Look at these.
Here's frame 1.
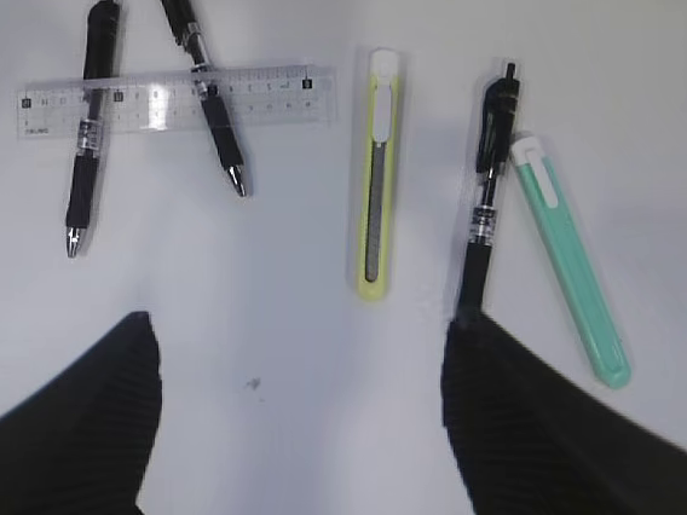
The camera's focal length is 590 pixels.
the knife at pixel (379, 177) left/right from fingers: right: 46 mm
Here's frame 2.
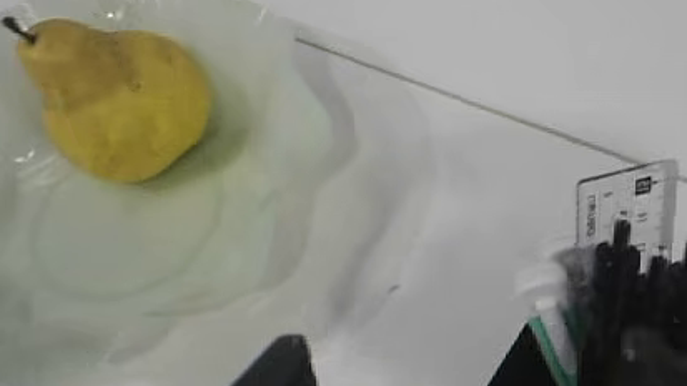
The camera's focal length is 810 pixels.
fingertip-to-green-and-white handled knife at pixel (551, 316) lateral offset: right: 27 mm
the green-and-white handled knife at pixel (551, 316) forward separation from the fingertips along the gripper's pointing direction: 83 mm
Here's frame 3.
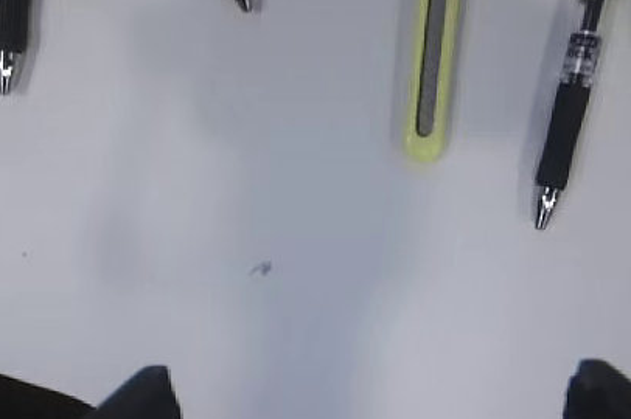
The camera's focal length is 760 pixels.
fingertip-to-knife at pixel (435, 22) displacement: right: 29 mm, up: 26 mm, forward: 182 mm
